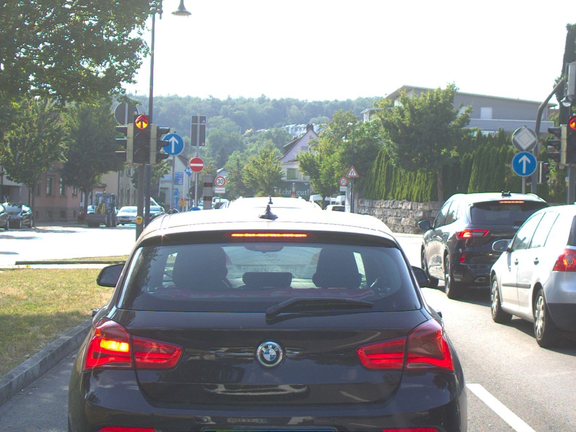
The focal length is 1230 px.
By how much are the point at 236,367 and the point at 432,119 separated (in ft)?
189

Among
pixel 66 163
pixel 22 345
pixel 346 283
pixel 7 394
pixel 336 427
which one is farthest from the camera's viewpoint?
pixel 66 163

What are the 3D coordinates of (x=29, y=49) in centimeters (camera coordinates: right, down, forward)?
(-354, -227, 1685)

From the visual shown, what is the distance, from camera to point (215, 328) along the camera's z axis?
493cm

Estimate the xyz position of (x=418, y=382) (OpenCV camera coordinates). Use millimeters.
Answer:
(519, 662, 4936)

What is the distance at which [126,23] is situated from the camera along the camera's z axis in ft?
58.4

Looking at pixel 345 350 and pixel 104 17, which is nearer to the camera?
pixel 345 350

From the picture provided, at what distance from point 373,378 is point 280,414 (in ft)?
1.27

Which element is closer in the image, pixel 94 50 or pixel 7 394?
pixel 7 394

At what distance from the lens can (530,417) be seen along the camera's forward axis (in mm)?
8728

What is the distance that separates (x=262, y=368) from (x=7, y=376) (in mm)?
5041

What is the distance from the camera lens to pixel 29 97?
1606cm

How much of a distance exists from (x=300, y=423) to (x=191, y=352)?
518 mm

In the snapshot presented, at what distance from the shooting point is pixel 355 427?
4.77 metres

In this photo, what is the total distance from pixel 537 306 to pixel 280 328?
891cm

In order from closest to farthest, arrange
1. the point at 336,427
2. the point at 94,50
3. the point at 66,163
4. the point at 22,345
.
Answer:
the point at 336,427 → the point at 22,345 → the point at 94,50 → the point at 66,163

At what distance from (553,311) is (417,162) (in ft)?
163

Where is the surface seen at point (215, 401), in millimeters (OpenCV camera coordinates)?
(-286, 731, 4882)

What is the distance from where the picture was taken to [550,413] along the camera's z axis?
28.9 feet

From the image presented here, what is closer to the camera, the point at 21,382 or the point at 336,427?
the point at 336,427

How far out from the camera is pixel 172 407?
16.3ft

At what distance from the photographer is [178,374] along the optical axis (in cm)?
490

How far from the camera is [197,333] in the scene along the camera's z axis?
495cm
